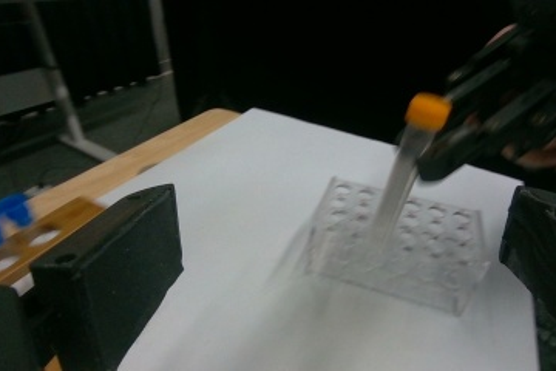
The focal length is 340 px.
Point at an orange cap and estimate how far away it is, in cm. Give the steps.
Pixel: (430, 107)
Endpoints: (409, 104), (446, 118)
Apparent size = sqrt((446 - 409)^2 + (118 - 104)^2) = 40 px
True size ≈ 2.2 cm
Distance = focal length * true size / apparent size = 340 * 2.2 / 40 = 18.7 cm
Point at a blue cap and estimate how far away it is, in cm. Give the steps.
Pixel: (11, 206)
Endpoints: (8, 197), (17, 225)
Apparent size = sqrt((17 - 8)^2 + (225 - 197)^2) = 29 px
True size ≈ 2.0 cm
Distance = focal length * true size / apparent size = 340 * 2.0 / 29 = 23.4 cm
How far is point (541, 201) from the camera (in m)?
0.076
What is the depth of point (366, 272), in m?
0.323
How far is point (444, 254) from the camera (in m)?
0.290
